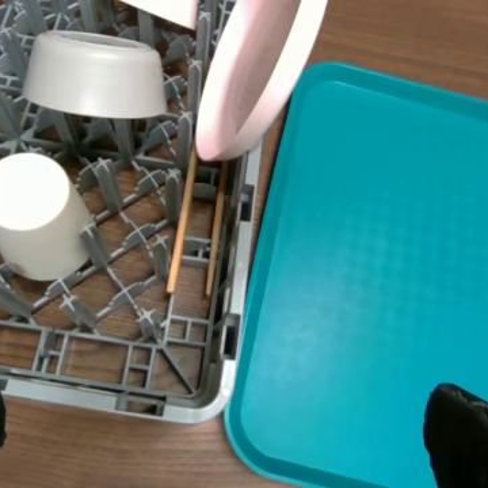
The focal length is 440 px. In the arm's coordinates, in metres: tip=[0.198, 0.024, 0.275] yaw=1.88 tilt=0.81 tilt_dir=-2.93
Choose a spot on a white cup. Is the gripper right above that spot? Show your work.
White cup: at (33, 214)
Where the gripper would land: (181, 402)
Gap right in the picture ≈ -0.099 m
Gap up in the picture ≈ 0.110 m
Picture right, in the arm's axes = (cos(yaw), sin(yaw)) = (cos(1.88), sin(1.88)) = (-0.304, 0.953)
Picture up, in the arm's axes = (-sin(yaw), cos(yaw)) = (-0.953, -0.304)
Move = gap right × picture right + gap up × picture up = -0.099 × (-0.304, 0.953) + 0.110 × (-0.953, -0.304) = (-0.075, -0.128) m
New position = tip + move = (0.198, 0.024) + (-0.075, -0.128) = (0.123, -0.104) m
Length of the move = √((-0.075)² + (-0.128)²) = 0.148 m
Lined up (within 0.02 m)? 0.148 ≥ 0.02, so no
